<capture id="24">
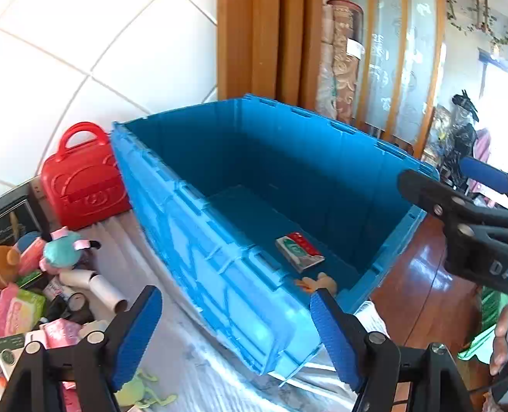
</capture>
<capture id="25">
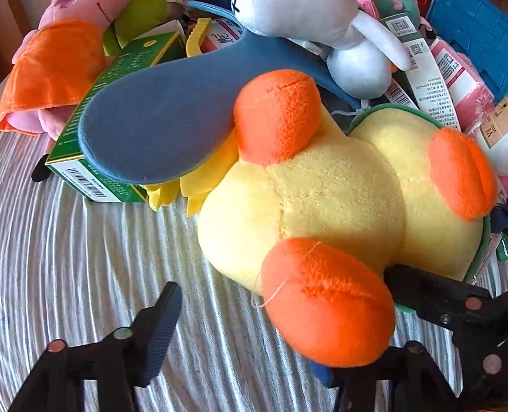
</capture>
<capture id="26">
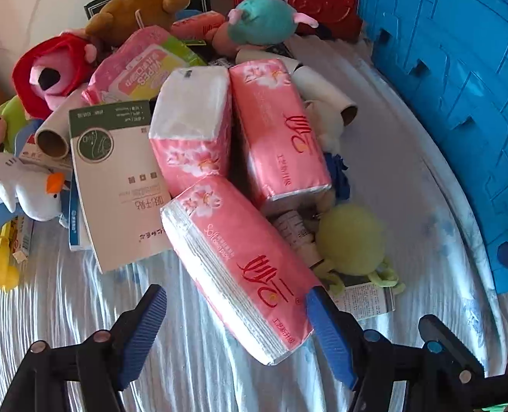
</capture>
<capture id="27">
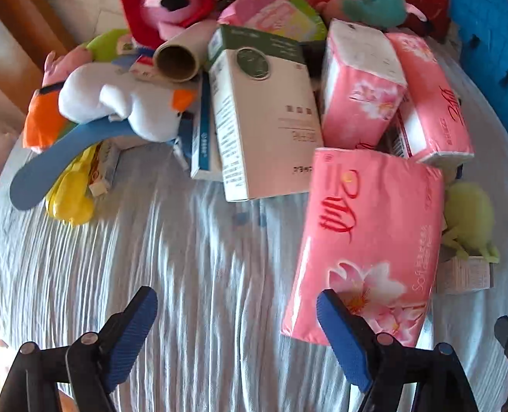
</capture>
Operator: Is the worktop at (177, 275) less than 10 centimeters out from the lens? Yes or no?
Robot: no
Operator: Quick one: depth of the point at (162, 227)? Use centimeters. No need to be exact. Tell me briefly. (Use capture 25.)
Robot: Somewhere near 14 centimeters.
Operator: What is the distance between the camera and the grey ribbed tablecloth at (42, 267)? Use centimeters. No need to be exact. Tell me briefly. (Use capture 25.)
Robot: Estimated at 11 centimeters.
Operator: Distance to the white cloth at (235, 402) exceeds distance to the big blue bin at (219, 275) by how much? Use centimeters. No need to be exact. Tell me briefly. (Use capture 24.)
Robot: Something like 11 centimeters.
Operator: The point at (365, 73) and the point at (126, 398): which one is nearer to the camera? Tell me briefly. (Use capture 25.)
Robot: The point at (126, 398) is closer to the camera.
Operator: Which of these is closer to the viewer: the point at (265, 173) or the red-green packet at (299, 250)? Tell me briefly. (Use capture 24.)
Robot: The red-green packet at (299, 250) is the nearer one.
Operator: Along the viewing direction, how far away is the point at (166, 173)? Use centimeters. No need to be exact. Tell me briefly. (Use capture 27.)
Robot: That's 23 centimeters.
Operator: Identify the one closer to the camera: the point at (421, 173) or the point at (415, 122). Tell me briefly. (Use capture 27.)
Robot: The nearer one is the point at (421, 173).
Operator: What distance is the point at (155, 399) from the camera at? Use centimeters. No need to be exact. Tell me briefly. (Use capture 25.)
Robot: It's roughly 9 centimeters from the lens.
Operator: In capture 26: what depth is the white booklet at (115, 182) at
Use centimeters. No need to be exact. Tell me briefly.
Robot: Approximately 16 centimeters.
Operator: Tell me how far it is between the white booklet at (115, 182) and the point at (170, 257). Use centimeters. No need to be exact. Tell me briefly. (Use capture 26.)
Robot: My estimate is 9 centimeters.
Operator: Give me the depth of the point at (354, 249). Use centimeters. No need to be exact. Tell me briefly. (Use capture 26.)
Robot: About 18 centimeters from the camera.
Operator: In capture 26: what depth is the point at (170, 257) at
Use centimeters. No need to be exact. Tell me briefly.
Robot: It's about 21 centimeters away.
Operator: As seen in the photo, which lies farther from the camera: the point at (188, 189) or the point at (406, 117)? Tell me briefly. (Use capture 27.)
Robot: I think the point at (188, 189).
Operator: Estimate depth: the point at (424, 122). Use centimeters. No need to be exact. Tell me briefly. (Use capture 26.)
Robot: That's 30 centimeters.
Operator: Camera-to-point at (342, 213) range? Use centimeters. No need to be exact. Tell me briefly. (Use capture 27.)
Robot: 12 centimeters, roughly.
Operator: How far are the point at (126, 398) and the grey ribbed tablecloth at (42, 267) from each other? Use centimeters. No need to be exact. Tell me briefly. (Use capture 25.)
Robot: ~13 centimeters
